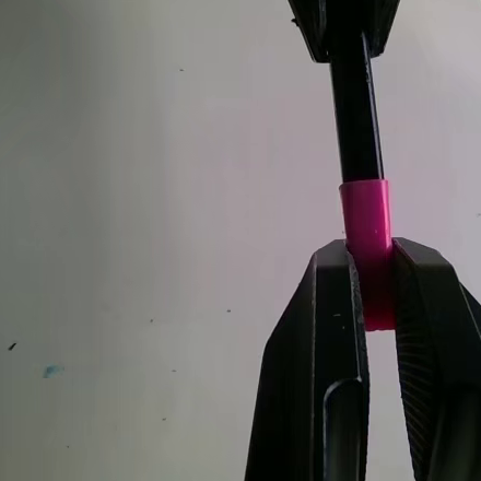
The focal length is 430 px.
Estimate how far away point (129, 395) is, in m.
0.133
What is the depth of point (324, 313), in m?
0.068
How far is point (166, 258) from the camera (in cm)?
15.0
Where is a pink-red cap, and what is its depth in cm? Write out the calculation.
Location: (366, 220)
Endpoints: (363, 181), (380, 329)
Apparent span = sqrt((380 - 363)^2 + (329 - 181)^2) = 149 px
Actual span ≈ 3.2 cm
Depth = focal length * actual span / apparent span = 430 * 3.2 / 149 = 9.2 cm
